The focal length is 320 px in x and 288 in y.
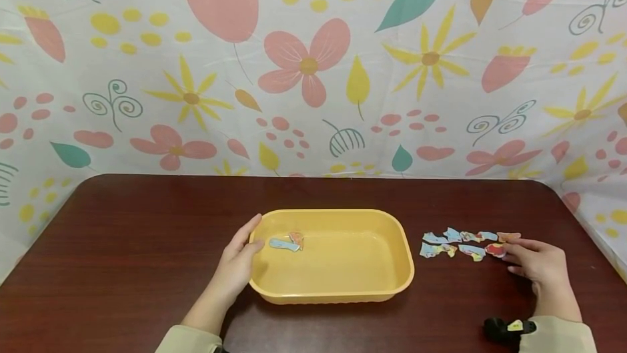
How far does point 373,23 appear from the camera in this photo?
41.8cm

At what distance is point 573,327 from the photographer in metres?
0.372

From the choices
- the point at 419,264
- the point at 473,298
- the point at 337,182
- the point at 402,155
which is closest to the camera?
the point at 473,298

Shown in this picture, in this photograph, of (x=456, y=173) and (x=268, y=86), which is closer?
(x=268, y=86)

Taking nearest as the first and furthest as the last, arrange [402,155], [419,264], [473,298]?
[473,298], [419,264], [402,155]

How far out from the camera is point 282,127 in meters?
0.563

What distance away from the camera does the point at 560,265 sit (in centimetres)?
44.5

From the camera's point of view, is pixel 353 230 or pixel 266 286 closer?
pixel 266 286

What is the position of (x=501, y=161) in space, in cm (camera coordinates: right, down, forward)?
(37.8, -3.4, 61.9)

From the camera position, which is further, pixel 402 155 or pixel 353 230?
pixel 402 155

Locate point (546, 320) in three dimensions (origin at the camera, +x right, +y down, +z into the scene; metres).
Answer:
(0.301, 0.207, 0.390)

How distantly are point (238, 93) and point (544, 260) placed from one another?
0.542m

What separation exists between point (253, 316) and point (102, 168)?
0.466 meters

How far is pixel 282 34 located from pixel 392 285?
17.24 inches

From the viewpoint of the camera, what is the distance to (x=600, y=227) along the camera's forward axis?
565mm

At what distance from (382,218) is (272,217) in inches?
7.94

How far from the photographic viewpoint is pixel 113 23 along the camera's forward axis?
0.413 meters

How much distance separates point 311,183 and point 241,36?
1.167ft

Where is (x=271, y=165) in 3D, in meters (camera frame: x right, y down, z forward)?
(-0.085, -0.025, 0.655)

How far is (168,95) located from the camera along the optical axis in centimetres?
50.7

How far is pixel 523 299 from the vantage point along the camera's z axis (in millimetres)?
483

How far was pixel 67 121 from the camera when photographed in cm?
58.2

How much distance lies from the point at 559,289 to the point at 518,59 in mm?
351
